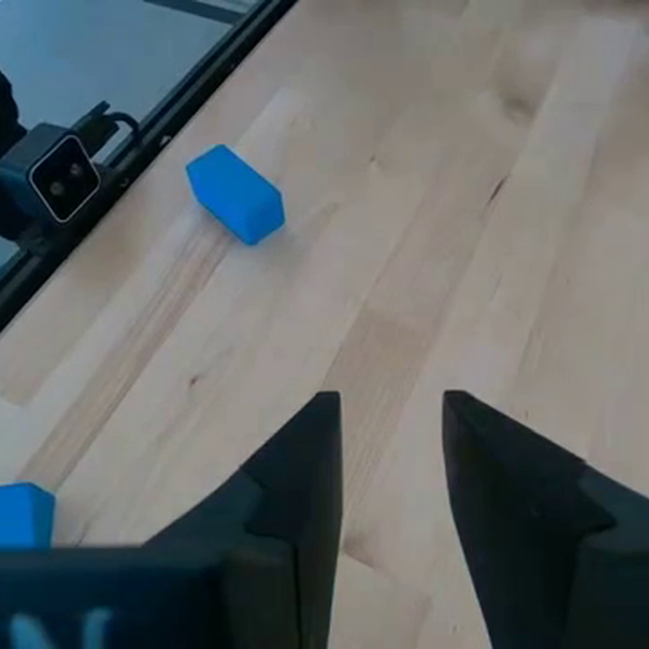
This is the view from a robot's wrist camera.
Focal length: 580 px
Roughly how long would you say the blue block located at (233, 190) is?
About 6.9 cm.
Set the gripper width for the blue block located at (233, 190): how wide is it?
About 3.7 cm.
For this image, determine the depth of the blue block located at (233, 190).
About 36.3 cm.
